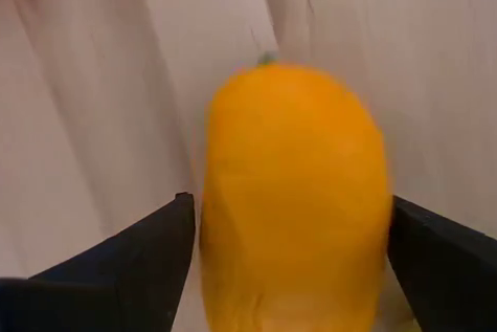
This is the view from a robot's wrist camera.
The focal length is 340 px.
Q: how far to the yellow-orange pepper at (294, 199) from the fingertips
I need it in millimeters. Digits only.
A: 20
